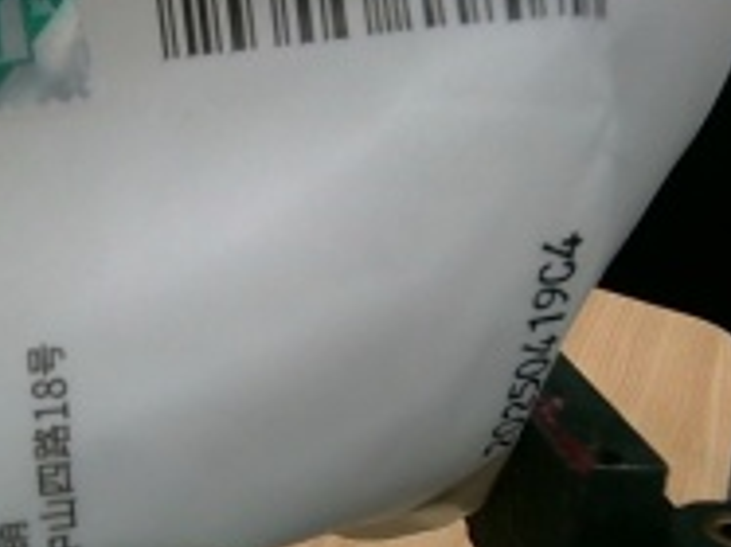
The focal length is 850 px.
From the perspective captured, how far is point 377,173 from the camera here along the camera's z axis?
6.3 centimetres

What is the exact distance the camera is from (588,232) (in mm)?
68

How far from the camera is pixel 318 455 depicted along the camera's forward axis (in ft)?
0.209

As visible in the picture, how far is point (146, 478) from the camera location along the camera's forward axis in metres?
0.059

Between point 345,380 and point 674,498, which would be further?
point 674,498

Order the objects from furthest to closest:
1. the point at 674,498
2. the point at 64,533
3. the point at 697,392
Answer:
the point at 697,392, the point at 674,498, the point at 64,533

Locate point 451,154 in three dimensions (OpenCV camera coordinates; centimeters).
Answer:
(0.6, -0.9, 6.4)

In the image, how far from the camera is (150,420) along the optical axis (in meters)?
0.059

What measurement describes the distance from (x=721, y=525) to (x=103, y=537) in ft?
0.169

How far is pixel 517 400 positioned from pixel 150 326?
0.031 meters

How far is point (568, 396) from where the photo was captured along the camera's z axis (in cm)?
8.6

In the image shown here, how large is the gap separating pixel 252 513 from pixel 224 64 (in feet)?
0.111

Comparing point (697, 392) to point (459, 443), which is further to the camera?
point (697, 392)

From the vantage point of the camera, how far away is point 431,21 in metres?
0.063

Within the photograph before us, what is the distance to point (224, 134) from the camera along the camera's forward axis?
6.2 cm

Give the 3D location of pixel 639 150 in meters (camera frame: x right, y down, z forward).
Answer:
(0.021, -0.009, 0.069)

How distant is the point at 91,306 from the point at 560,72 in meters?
0.038

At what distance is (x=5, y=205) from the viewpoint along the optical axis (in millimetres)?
60

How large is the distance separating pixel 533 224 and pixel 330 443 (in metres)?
0.022

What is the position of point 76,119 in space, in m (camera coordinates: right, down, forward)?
(-0.021, -0.011, 0.061)

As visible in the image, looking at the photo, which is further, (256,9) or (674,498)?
(674,498)

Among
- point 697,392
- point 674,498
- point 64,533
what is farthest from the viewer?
point 697,392
